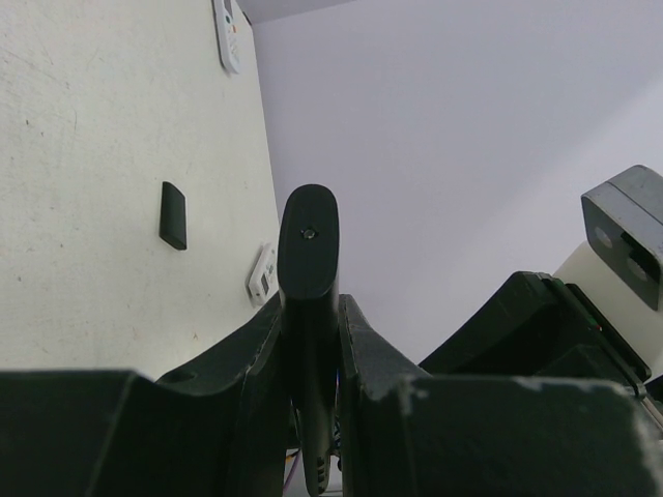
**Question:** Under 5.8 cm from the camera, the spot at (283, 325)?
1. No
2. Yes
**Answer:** 1

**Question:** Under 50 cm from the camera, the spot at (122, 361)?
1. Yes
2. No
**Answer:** 1

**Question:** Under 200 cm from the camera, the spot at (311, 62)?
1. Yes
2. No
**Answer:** 1

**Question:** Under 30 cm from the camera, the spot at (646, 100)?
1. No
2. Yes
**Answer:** 1

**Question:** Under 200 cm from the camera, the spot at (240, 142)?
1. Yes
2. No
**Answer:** 1

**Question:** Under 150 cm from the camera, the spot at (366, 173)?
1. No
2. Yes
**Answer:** 2

